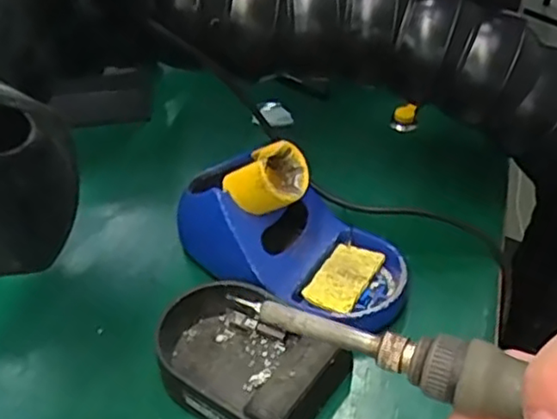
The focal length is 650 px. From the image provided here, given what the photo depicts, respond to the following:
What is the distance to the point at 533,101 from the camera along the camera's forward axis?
1.364 feet

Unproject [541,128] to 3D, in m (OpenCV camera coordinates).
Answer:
(0.173, -0.053, 0.424)

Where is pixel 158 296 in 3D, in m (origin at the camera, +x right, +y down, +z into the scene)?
(-0.077, 0.056, 0.417)

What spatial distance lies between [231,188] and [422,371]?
21.5cm

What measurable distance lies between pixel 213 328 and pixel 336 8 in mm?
210

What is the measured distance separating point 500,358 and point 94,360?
10.49 inches

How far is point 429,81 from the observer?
416mm

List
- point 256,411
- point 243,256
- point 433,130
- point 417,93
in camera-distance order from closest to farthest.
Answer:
point 256,411 → point 243,256 → point 417,93 → point 433,130

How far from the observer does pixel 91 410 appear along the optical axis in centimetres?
35.9

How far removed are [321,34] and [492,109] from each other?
0.393 feet

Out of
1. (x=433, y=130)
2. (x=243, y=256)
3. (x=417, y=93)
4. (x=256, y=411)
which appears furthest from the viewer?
(x=433, y=130)

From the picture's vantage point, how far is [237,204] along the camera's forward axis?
38.9 centimetres

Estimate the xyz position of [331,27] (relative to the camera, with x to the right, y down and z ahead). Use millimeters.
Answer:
(33, -114, 410)

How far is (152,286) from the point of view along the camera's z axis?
424 mm

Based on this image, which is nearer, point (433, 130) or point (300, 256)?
point (300, 256)

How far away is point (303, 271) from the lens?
40.6 cm

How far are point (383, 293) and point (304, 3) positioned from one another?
186mm

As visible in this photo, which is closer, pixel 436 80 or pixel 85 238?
pixel 436 80

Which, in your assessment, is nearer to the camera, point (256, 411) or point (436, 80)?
point (256, 411)

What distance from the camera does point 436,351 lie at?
0.629 feet

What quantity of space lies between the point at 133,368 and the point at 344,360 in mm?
124

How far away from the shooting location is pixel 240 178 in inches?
14.86

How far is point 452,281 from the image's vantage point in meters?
0.422
